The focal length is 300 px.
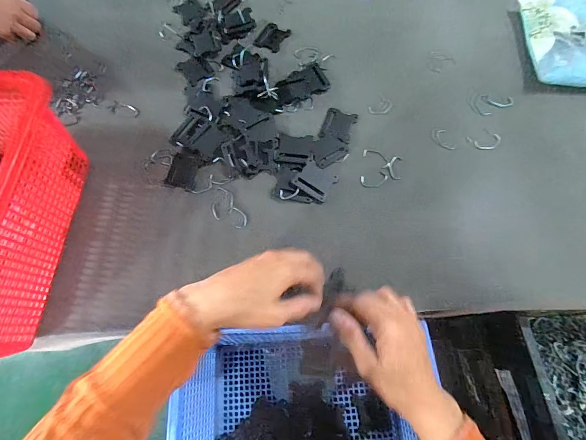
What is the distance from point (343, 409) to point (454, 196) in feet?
1.069

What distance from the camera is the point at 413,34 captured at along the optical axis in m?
0.495

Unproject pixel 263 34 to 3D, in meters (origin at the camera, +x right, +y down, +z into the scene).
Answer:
(-0.049, -0.305, 0.500)

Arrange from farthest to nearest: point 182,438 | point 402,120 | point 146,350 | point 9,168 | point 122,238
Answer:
point 402,120 → point 122,238 → point 182,438 → point 9,168 → point 146,350

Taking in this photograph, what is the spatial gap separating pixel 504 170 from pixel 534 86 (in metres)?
0.139

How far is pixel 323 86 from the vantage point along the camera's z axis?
0.449 meters

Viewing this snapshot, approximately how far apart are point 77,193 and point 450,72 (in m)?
0.552

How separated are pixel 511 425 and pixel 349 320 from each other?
0.354 meters

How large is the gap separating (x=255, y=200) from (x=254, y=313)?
6.77 inches

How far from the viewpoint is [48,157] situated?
13.48 inches

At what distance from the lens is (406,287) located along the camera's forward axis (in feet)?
1.151

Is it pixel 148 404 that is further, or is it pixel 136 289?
pixel 136 289

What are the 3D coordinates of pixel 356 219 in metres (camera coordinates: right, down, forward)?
(0.080, -0.001, 0.381)

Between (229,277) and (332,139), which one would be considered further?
(332,139)

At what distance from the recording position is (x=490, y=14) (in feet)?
1.640

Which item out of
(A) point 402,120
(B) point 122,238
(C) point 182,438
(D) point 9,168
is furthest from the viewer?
(A) point 402,120

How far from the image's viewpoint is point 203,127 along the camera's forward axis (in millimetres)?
434

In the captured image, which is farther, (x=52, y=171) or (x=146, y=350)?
(x=52, y=171)

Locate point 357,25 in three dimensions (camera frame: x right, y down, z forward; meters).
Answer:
(0.108, -0.323, 0.507)

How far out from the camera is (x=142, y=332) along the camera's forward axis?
0.806 feet

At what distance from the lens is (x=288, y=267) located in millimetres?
288

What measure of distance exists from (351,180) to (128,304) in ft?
1.031

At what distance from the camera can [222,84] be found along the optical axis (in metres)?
0.467
